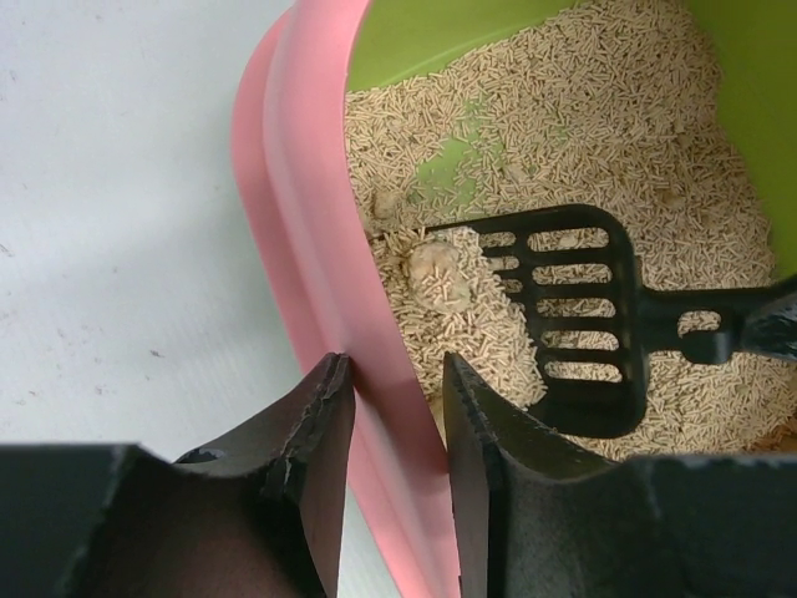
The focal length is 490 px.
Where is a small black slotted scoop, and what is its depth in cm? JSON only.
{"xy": [756, 317], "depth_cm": 15.5}
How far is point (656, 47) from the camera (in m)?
0.263
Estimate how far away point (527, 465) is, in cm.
6.7
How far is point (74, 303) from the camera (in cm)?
25.3
